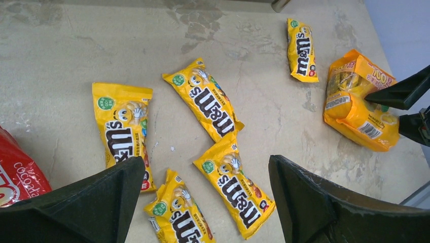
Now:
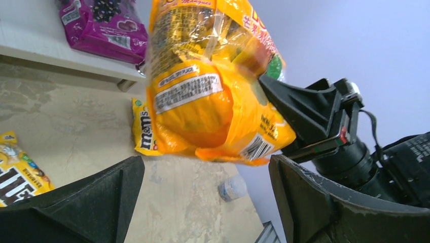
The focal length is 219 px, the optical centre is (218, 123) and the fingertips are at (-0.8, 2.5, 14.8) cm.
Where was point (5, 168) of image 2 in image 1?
[202, 87]
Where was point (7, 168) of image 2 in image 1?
[203, 87]
